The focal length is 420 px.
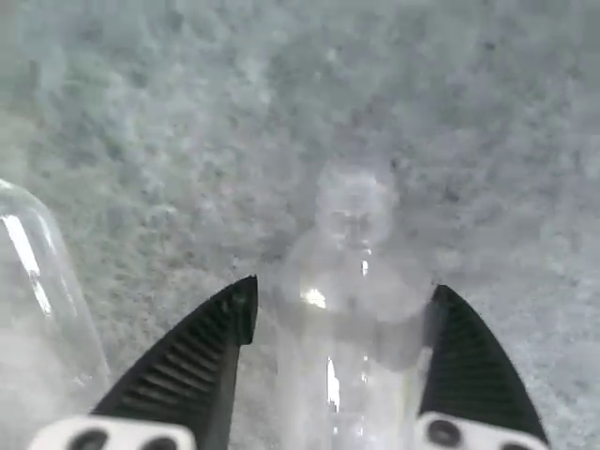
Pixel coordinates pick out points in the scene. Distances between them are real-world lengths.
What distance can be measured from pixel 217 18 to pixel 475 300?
11.5 centimetres

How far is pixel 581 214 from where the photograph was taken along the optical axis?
12.7 cm

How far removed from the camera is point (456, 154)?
120mm

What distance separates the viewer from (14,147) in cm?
12.2

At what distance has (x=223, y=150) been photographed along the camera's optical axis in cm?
12.1

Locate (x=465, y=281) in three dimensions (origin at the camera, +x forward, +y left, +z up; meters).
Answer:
(0.137, -0.051, -0.018)

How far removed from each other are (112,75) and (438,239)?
0.341ft

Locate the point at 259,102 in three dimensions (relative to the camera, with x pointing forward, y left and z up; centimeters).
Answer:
(11.5, 1.3, 3.3)

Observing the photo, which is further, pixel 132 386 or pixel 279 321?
pixel 279 321

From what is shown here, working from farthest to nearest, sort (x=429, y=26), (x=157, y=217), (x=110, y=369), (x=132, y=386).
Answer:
(x=110, y=369) > (x=157, y=217) > (x=429, y=26) > (x=132, y=386)

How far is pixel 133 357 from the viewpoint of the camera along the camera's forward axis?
153 mm

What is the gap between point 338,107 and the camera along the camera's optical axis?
11.5cm

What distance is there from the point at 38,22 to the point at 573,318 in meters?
0.182

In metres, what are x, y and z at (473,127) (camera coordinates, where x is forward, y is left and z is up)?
(0.117, -0.045, 0.027)

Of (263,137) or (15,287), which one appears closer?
(263,137)

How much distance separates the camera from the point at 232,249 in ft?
0.441

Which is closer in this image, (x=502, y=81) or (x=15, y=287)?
(x=502, y=81)

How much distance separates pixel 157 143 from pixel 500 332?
126mm

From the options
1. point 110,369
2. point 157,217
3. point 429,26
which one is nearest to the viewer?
point 429,26

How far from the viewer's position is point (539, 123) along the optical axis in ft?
0.380

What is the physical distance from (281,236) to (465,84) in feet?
0.221

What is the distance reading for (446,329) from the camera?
4.13 inches
